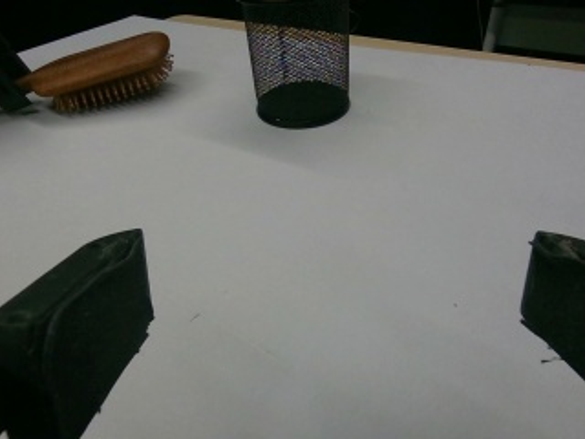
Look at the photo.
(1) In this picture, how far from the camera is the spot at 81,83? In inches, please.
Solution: 14.1 in.
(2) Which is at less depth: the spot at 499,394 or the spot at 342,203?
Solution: The spot at 499,394.
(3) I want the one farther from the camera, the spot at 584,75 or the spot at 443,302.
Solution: The spot at 584,75.
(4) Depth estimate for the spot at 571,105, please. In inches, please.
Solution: 12.6 in.
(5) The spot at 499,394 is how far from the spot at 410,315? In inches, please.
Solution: 1.9 in.
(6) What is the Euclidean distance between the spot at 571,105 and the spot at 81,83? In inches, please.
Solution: 16.6 in.
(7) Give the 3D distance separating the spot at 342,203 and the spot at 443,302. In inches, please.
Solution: 3.5 in.
